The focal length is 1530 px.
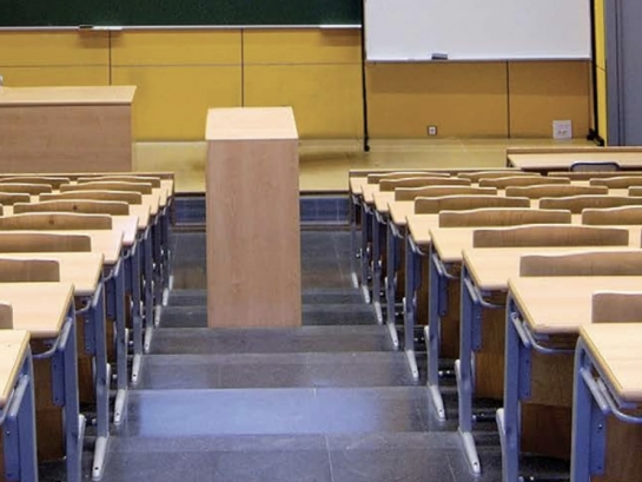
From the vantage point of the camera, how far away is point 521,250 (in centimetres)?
528

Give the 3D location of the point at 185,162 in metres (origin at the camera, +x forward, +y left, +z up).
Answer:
(13.69, 1.22, 0.71)

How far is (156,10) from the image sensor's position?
14.4 meters

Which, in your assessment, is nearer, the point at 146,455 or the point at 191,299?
the point at 146,455

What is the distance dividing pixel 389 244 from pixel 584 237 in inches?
81.9

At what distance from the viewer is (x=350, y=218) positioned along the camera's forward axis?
10372 mm

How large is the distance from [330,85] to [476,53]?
149cm

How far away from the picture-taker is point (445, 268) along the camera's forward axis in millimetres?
5571

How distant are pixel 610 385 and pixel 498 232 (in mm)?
2194

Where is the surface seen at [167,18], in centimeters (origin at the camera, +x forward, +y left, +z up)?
(1441, 145, 211)

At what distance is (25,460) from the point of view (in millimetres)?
3787

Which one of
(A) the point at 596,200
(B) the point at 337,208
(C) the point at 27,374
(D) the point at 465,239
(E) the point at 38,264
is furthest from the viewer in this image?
(B) the point at 337,208

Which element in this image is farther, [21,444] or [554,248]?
[554,248]

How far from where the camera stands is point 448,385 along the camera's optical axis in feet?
21.0

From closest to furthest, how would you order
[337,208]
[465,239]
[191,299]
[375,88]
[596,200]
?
[465,239] < [596,200] < [191,299] < [337,208] < [375,88]

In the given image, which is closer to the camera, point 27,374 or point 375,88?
point 27,374

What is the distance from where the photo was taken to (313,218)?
12222mm

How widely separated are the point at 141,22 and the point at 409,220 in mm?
8163

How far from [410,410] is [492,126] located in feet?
29.8

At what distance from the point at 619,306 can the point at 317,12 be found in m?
10.8

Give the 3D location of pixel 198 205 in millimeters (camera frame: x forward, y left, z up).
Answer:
(12245, 985, 284)

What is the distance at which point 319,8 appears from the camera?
47.1 ft

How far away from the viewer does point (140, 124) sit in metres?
14.7
